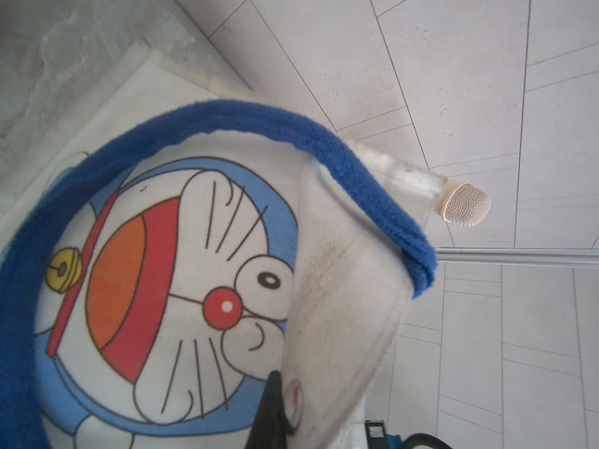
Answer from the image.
### Could you estimate how far the spot at <25, 24> is from the camera? Use a full sentence.
The distance from the camera to the spot at <25, 24> is 20 cm.

### Quick one: depth of the spot at <97, 65>? Use a full sentence.
The spot at <97, 65> has a depth from the camera of 23 cm.

### is the spot at <505, 373> further away than 90 cm from cam
No.

### In this picture, how far from the camera is the spot at <552, 396>? Use a full sentence.
Looking through the camera, the spot at <552, 396> is about 59 cm away.

### Give me the depth of the spot at <438, 343>. Use a full sentence.
The distance between the lens and the spot at <438, 343> is 73 cm.

### i need the depth for the spot at <103, 342>
Use a full sentence.
The camera's distance to the spot at <103, 342> comes out to 12 cm.

### What's the z-distance of the spot at <59, 305> from the camera? Use a full sentence.
The camera sees the spot at <59, 305> at a depth of 13 cm.

